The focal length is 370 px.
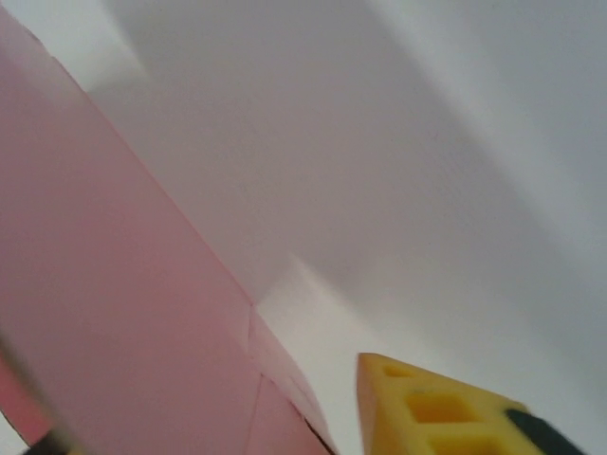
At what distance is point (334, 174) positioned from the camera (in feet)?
0.686

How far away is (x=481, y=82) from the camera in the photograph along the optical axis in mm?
216

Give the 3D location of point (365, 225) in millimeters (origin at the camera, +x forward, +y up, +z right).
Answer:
(209, 1, 34)

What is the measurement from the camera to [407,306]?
0.682 ft

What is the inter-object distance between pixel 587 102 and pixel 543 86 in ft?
0.093

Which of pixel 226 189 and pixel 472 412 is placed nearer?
pixel 472 412

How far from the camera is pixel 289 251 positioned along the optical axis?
20.6cm

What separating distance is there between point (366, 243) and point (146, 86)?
0.151 meters

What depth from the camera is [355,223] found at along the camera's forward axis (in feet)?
0.684

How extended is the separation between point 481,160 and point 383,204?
64 millimetres

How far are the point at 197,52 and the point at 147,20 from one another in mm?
34

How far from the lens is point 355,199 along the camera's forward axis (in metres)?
0.209

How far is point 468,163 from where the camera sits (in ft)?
0.701

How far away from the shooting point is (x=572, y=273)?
214 mm

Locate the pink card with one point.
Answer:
(115, 285)

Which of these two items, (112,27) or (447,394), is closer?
(447,394)

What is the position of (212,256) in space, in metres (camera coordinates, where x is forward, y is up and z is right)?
(0.203, -0.016, -0.051)

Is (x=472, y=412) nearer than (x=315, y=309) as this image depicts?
Yes
